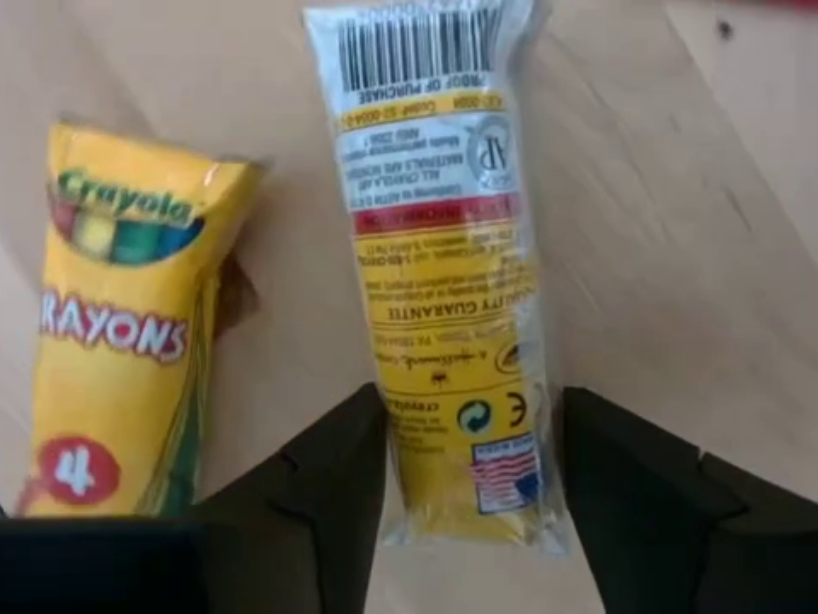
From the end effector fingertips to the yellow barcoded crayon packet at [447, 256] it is 0.035 meters.
